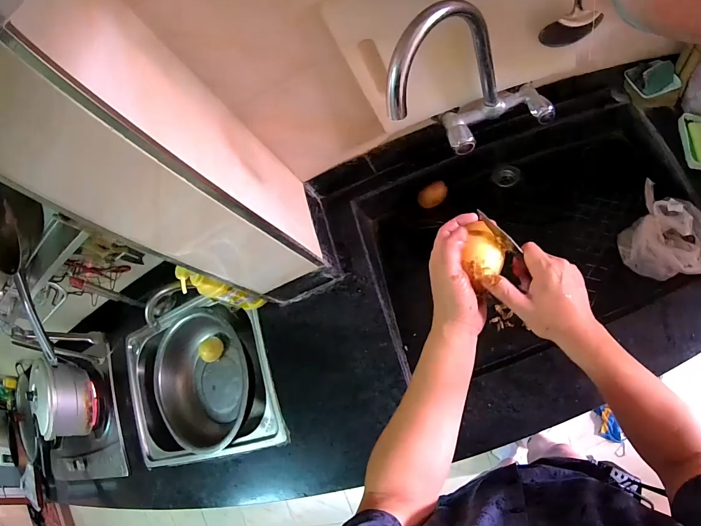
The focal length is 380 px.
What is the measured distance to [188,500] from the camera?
2.397ft

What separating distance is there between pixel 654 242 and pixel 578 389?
0.297m

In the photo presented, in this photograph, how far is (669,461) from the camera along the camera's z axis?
0.801 feet

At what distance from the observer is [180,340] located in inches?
39.77

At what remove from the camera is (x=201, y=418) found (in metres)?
0.867

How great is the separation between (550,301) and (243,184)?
407 millimetres

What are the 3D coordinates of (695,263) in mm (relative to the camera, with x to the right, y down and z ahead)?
(571, -7, 437)

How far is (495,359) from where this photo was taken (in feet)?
2.057

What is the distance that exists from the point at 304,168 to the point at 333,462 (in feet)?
1.824

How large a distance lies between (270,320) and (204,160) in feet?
1.460

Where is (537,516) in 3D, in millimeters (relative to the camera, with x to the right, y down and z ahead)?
(173, 256, 280)

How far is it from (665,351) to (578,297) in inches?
12.08

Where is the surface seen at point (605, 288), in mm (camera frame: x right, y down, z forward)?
(481, 46, 597)

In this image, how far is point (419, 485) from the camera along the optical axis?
361 millimetres

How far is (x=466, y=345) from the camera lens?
0.396 meters

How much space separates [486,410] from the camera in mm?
565

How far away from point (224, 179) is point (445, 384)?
353 millimetres

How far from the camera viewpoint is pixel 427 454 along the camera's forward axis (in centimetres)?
37.6
